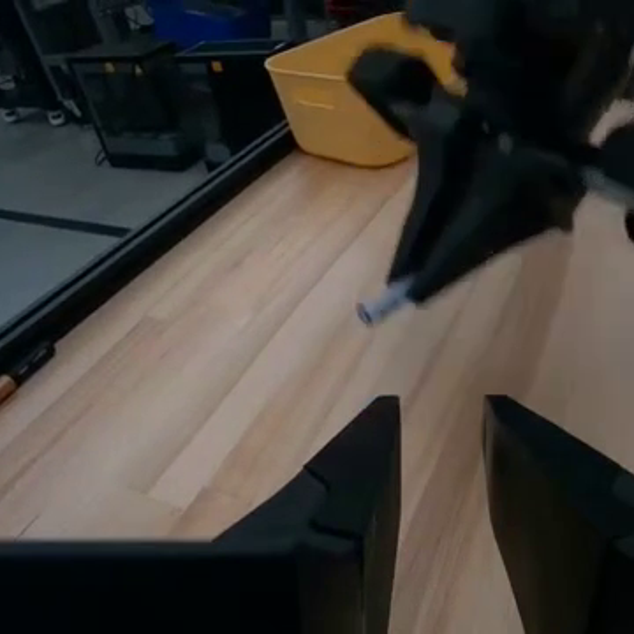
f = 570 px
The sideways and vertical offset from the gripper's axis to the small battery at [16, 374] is 21.4 cm left and 7.8 cm down.
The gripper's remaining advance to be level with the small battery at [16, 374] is 18.7 cm.
